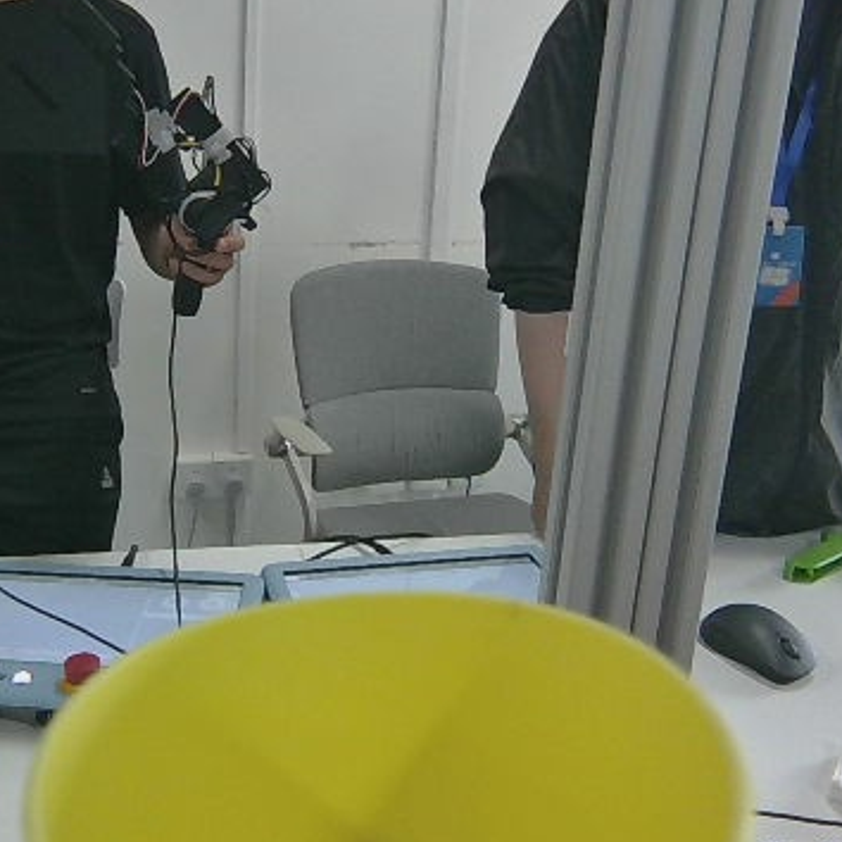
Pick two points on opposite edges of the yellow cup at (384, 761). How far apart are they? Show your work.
Real span ≈ 8.0 cm
Edges: (36, 761), (740, 761)
Apparent span = 740 - 36 = 704 px
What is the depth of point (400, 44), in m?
2.32
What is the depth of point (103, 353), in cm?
149.6
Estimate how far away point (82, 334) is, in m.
1.45
